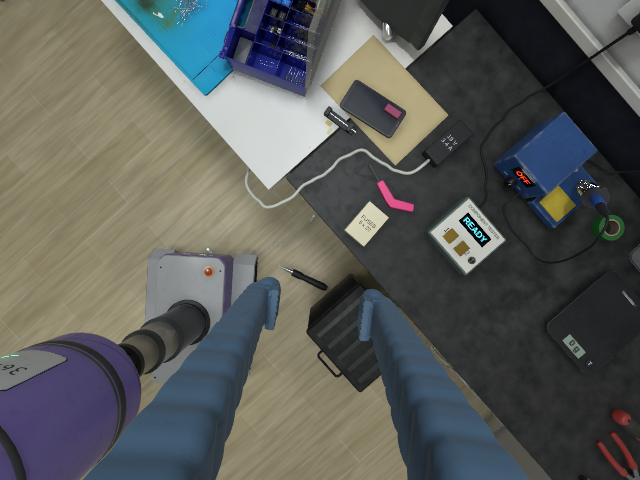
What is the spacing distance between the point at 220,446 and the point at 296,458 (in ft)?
5.736

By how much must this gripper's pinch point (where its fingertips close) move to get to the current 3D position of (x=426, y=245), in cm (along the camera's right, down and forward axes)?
(26.6, -5.7, 40.5)

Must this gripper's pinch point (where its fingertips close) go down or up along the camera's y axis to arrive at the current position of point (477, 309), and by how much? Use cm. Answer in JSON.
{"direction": "down", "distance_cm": 10.3}

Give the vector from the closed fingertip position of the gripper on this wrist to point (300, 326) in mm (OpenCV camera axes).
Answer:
(-100, 378, 1163)

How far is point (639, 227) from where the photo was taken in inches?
27.52

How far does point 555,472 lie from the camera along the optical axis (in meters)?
0.710

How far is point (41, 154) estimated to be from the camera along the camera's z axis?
144.3 centimetres

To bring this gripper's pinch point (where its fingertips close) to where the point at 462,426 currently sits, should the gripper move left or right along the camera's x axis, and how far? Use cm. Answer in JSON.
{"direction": "right", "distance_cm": 4.7}

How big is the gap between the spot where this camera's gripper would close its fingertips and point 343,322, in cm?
85.5

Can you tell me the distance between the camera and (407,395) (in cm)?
11.4

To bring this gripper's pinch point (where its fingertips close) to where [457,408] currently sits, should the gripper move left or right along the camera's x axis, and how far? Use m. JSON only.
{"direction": "right", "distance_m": 0.050}

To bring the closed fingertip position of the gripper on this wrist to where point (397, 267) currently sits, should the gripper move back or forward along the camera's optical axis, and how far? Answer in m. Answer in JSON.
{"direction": "forward", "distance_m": 0.406}

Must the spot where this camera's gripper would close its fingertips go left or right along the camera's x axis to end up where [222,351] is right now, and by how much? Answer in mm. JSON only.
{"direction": "left", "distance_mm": 42}

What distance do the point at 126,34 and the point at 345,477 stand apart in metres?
2.547

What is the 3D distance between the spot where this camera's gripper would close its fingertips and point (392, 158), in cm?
51.3

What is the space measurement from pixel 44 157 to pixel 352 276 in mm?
1681

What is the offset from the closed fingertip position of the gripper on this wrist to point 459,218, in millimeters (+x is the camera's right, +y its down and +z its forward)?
(331, -121, 370)

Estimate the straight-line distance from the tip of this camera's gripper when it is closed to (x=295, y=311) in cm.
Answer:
120.6

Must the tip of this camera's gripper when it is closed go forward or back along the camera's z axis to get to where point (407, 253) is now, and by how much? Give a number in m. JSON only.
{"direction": "forward", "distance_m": 0.406}

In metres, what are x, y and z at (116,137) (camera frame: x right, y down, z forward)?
(-1.042, -0.525, 1.441)
